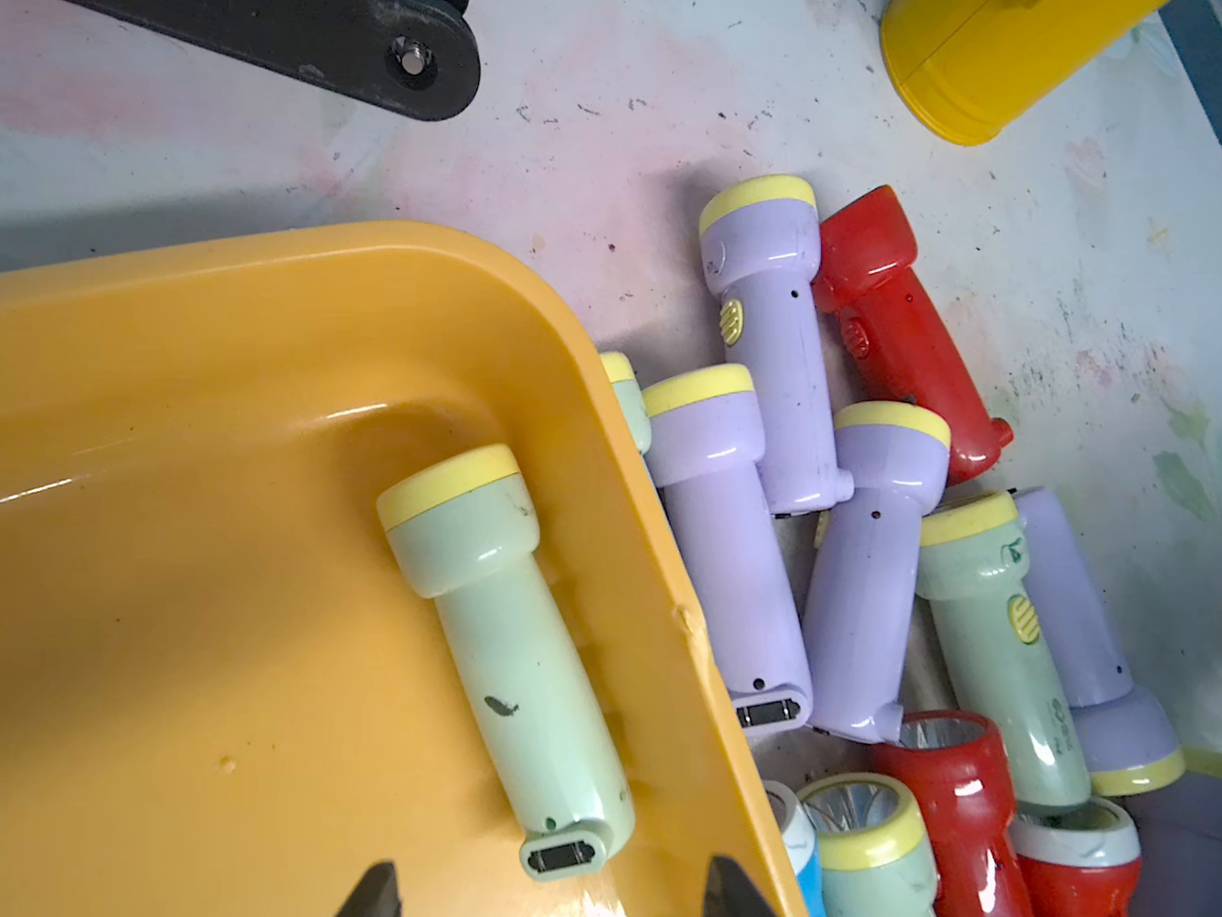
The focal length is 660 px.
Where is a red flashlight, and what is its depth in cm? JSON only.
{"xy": [894, 334], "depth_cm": 27.6}
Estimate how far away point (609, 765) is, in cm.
19.7
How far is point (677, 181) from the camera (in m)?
0.29
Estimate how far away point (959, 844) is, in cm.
23.5
